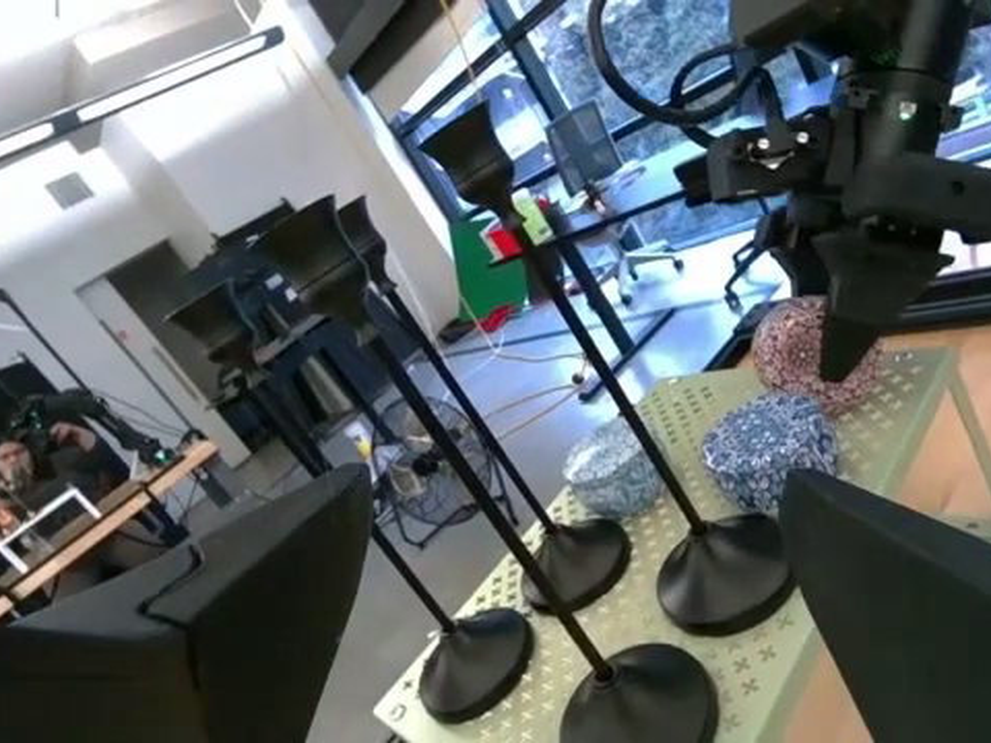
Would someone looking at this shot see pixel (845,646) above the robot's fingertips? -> No.
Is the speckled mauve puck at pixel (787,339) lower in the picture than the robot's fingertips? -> No.
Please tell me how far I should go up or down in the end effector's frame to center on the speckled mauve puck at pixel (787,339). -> Down: 4.9 cm.
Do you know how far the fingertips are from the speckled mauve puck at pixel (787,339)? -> 29.4 cm.
